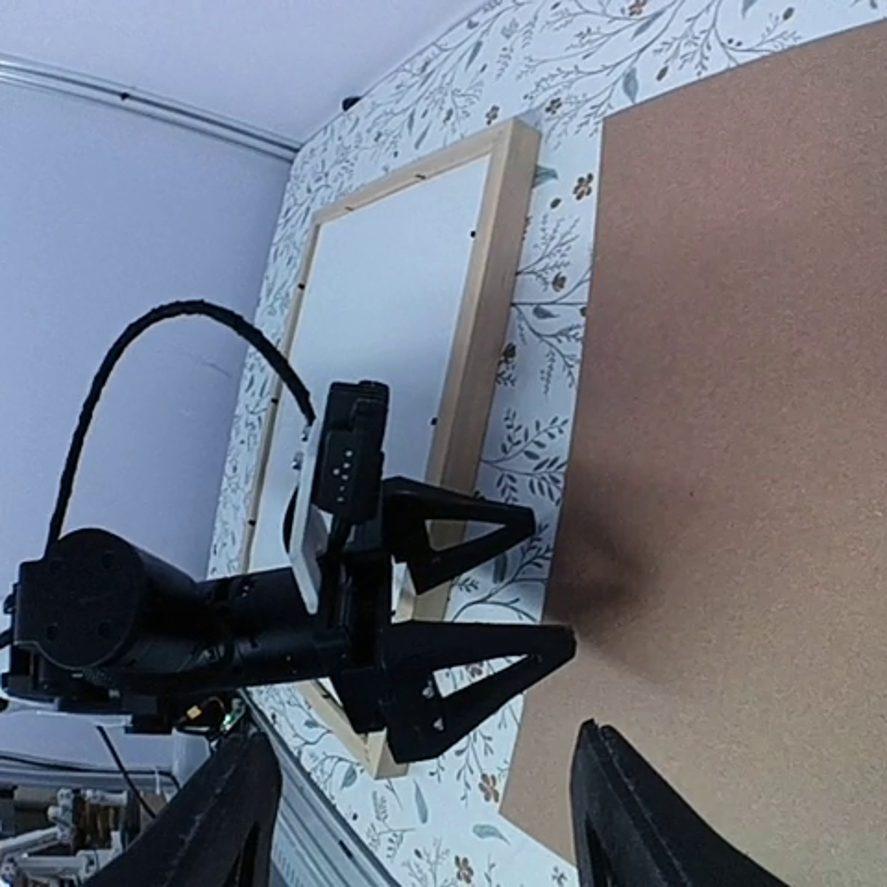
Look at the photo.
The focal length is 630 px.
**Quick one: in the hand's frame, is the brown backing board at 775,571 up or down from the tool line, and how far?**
Go 49 mm down.

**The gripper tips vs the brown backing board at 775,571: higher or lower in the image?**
In the image, the gripper tips appear lower than the brown backing board at 775,571.

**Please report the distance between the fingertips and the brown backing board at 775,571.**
About 182 mm straight-line.

